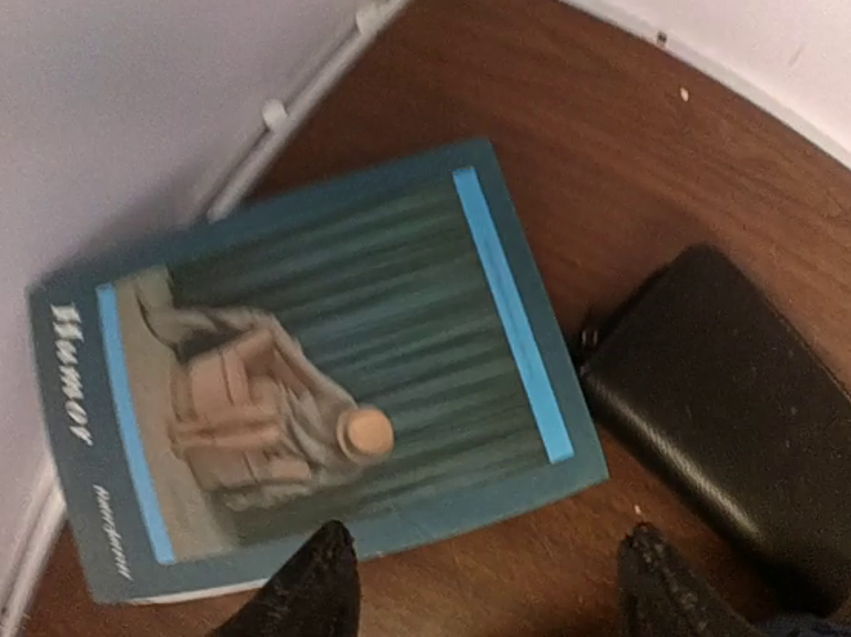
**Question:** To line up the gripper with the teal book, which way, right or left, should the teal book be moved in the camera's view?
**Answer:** Right.

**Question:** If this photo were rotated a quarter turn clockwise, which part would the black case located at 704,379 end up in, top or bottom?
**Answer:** Bottom.

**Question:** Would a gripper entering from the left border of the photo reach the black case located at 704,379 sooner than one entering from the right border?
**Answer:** No.

